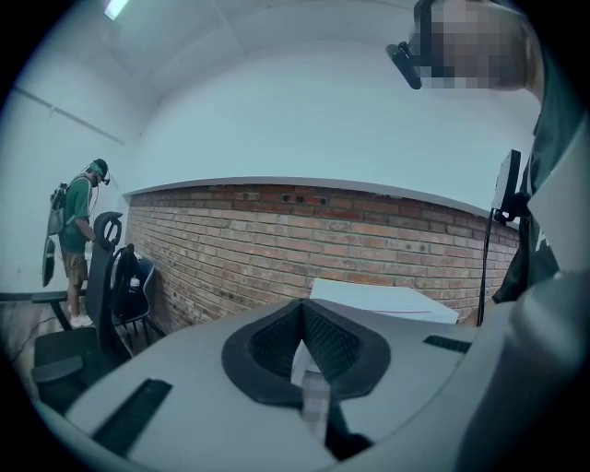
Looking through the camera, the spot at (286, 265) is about 27.1 inches away.
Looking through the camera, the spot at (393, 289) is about 20.5 inches away.
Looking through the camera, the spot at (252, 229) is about 29.4 inches away.
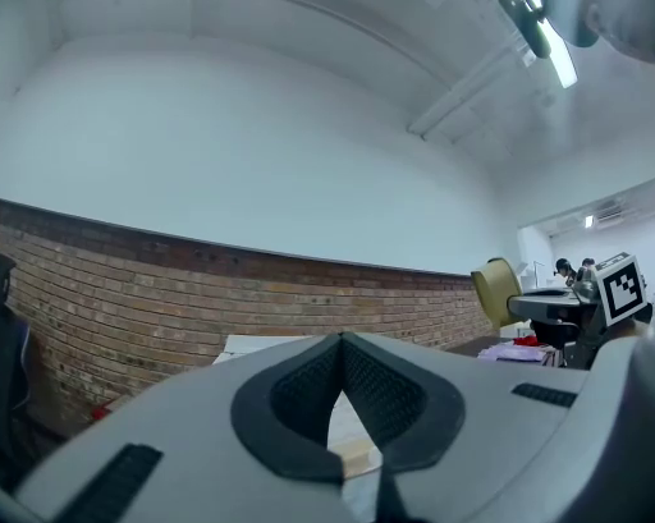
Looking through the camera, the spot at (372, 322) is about 50.2 inches away.
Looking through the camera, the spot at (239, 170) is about 35.9 inches away.
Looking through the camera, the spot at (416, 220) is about 55.5 inches away.
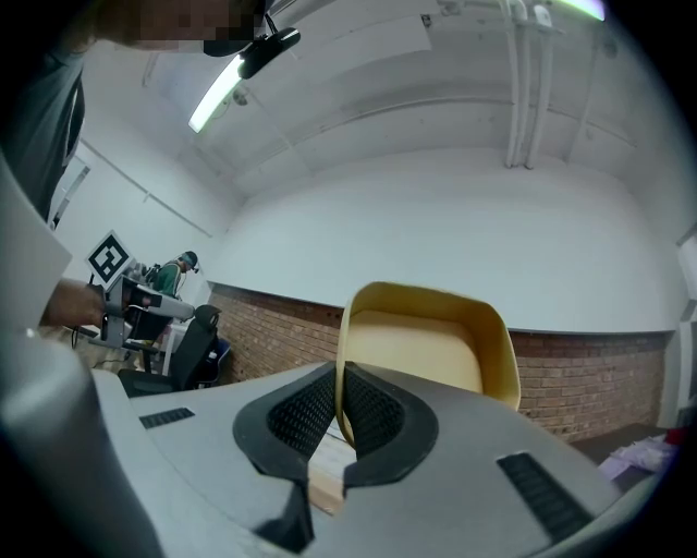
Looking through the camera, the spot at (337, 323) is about 47.0 inches away.
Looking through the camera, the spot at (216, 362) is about 49.4 inches away.
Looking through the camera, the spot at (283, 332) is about 53.3 inches away.
